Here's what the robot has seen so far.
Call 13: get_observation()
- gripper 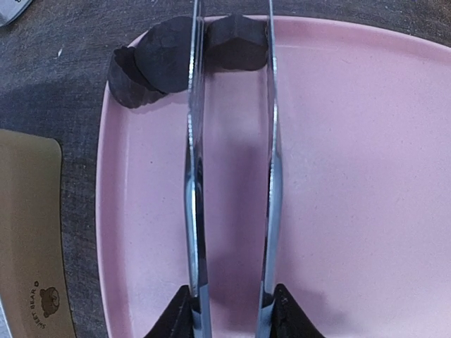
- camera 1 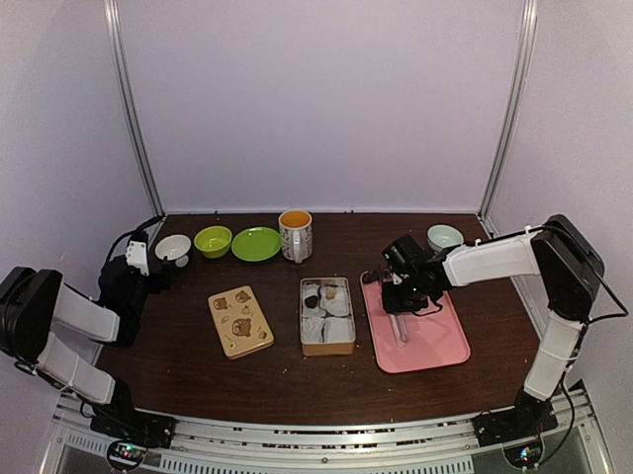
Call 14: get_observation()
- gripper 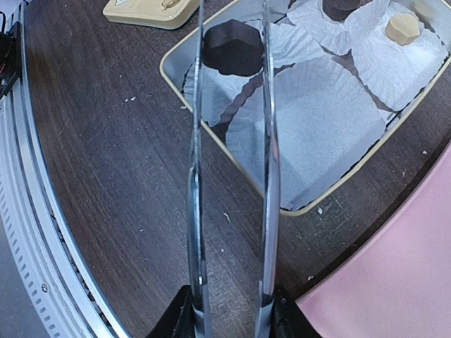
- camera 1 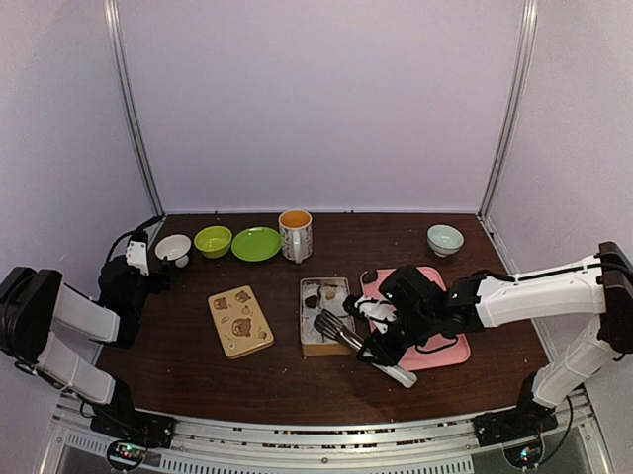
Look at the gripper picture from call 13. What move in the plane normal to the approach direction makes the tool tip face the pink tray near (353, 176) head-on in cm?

Right: 5.3 cm; up: 4.5 cm.

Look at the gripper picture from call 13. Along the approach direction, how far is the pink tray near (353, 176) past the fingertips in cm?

About 2.3 cm.

